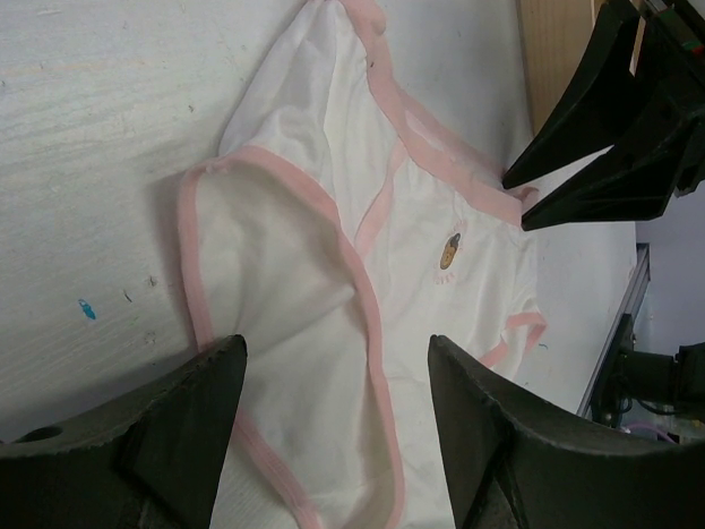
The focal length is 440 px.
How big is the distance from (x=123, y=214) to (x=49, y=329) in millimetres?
35

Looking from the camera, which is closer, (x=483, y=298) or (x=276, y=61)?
(x=276, y=61)

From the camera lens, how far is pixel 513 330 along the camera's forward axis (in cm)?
32.7

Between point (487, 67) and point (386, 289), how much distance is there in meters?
0.176

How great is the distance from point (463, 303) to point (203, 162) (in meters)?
0.184

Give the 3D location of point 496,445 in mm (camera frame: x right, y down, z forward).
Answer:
(26, 33, 79)

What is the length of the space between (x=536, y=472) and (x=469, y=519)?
0.044 m

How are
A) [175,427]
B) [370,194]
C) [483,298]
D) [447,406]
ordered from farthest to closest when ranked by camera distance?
[483,298] > [370,194] > [447,406] > [175,427]

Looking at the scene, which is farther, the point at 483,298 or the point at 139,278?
the point at 483,298

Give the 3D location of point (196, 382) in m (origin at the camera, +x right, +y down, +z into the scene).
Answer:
(-0.036, 0.027, 0.103)

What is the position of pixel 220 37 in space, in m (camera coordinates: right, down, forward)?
(-0.043, -0.074, 0.145)

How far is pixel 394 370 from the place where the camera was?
22.0 cm

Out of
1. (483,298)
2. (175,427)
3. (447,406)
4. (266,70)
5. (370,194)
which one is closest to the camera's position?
(175,427)

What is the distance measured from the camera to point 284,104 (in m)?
0.162

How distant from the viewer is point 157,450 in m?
0.083

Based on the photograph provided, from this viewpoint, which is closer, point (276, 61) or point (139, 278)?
point (139, 278)

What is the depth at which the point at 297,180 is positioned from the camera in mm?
153

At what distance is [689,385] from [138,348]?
591 millimetres

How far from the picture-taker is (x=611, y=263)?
22.91 inches

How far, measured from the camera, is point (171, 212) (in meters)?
0.135

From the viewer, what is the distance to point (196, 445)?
103 millimetres

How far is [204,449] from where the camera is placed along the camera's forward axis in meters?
0.109

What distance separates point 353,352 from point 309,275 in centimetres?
4.4
